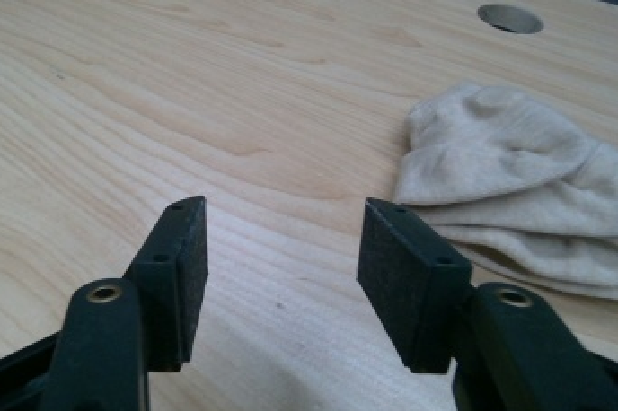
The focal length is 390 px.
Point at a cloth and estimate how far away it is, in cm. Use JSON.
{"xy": [516, 183], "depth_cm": 14.7}
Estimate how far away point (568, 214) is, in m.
0.145
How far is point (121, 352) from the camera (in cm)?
5.5
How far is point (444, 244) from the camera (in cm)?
7.8
